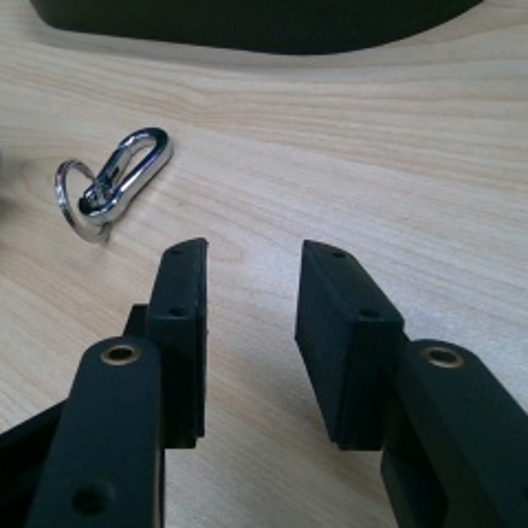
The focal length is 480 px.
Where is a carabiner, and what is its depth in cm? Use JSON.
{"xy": [113, 190], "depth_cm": 18.0}
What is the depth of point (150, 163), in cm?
18.3
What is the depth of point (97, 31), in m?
0.262
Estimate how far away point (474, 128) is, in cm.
15.0
